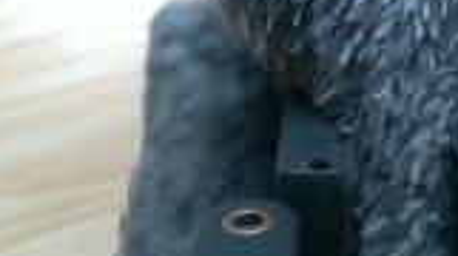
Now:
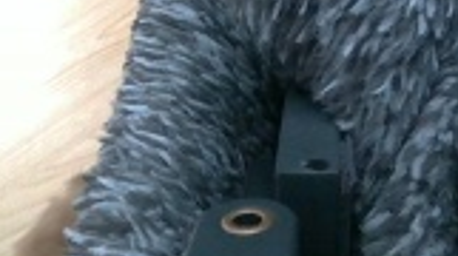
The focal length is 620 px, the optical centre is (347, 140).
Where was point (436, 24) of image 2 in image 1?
moved
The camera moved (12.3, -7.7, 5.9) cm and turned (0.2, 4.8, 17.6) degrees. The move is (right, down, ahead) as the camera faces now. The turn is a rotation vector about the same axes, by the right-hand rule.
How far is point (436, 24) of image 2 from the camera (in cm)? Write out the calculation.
In image 1: it moved, so can't triangulate
Depth ≈ 9.6 cm
